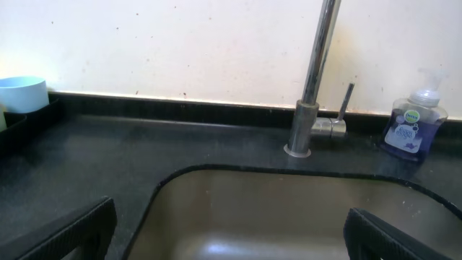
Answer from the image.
Which one are the fingertips closer to: the soap bottle near x=411, y=123 or the faucet near x=317, y=72?
I'd say the faucet.

